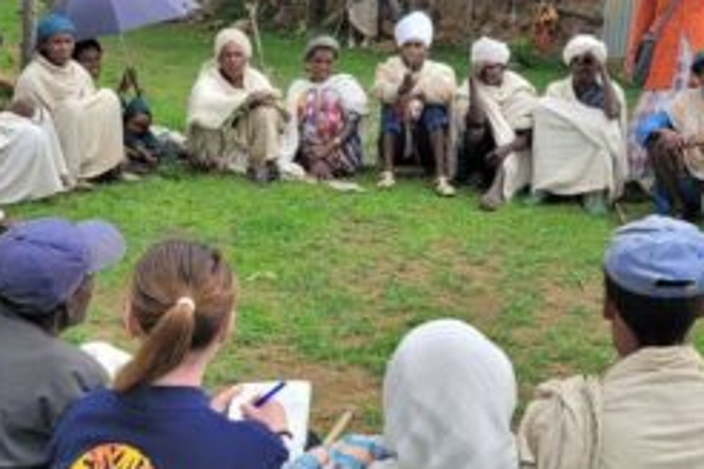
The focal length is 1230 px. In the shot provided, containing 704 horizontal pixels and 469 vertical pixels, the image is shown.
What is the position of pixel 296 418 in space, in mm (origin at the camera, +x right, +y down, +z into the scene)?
(-179, 592, 3916)

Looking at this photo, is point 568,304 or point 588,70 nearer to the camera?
point 568,304

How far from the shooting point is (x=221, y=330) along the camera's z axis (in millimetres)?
3119

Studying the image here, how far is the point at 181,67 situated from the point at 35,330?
11928mm

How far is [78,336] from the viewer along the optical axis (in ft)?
19.7

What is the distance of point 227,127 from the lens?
9.43m

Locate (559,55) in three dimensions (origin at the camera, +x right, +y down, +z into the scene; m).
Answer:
(2.53, -2.16, 15.21)

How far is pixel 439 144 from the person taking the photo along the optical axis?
9345 mm

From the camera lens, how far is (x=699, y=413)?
2.80 metres

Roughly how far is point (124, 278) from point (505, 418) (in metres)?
4.56

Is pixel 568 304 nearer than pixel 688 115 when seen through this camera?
Yes

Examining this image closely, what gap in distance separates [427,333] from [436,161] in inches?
267

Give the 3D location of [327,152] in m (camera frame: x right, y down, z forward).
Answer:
(-0.18, -0.61, 9.50)

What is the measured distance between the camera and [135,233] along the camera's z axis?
7.81m

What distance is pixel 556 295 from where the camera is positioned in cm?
695

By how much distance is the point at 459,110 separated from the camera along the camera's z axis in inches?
367

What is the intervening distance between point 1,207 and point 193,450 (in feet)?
19.4

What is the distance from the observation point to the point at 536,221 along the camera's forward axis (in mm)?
8535

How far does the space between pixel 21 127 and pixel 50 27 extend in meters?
0.89

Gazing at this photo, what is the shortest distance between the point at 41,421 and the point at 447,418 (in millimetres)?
1306
